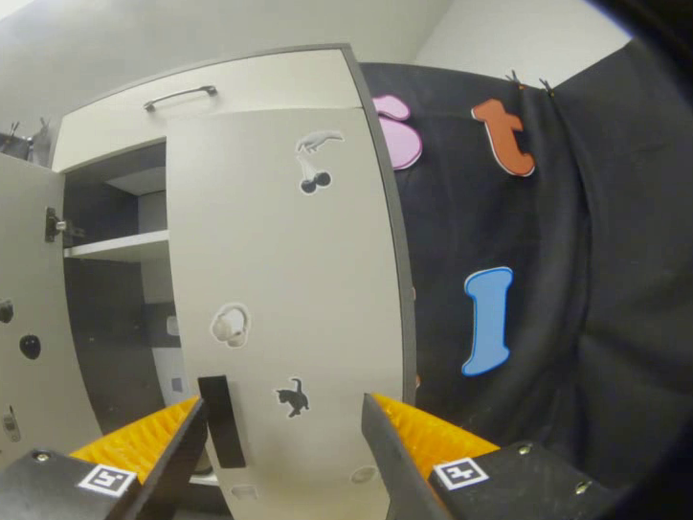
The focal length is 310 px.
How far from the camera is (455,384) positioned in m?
0.75

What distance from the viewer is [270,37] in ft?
4.59

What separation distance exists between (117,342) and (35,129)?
88.5 cm

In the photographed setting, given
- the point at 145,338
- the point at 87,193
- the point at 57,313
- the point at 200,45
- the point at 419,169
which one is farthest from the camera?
the point at 200,45

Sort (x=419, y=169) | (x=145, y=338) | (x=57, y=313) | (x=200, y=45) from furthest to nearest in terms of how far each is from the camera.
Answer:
(x=200, y=45)
(x=419, y=169)
(x=145, y=338)
(x=57, y=313)

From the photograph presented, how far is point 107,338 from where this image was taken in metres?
0.41

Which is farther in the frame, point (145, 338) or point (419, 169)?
point (419, 169)

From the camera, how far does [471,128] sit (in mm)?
728

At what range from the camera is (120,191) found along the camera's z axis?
19.72 inches

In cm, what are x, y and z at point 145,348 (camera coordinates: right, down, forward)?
(-42.3, 21.7, 53.9)

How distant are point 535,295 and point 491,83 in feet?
2.35

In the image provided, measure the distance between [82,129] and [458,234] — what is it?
80.7 centimetres

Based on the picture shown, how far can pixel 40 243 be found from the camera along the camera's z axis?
0.27 metres

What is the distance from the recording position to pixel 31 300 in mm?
243

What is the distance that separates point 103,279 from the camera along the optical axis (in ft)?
1.42

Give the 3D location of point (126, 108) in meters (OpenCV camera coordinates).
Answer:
(-0.321, -0.279, 0.339)

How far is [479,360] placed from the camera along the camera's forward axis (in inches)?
29.54

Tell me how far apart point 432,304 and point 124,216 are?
0.73 m

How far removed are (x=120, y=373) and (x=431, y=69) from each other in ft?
3.77

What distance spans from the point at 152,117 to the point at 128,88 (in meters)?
0.11

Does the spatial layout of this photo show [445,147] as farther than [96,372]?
Yes

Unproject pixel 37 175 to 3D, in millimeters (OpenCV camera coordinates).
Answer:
(-428, -151, 263)

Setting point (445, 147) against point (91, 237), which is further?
point (445, 147)
